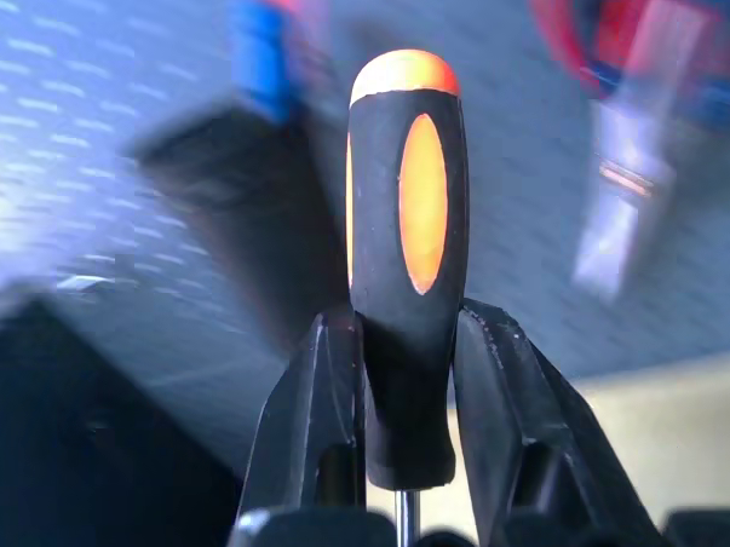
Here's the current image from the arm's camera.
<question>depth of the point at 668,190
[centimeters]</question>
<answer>24.0 cm</answer>
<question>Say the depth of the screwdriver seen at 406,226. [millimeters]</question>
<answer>88 mm</answer>
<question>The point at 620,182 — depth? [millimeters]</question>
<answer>219 mm</answer>
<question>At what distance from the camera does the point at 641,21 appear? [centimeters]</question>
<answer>18.0 cm</answer>
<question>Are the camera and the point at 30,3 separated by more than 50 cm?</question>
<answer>Nope</answer>
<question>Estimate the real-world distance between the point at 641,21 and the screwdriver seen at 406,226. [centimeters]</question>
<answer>16.0 cm</answer>
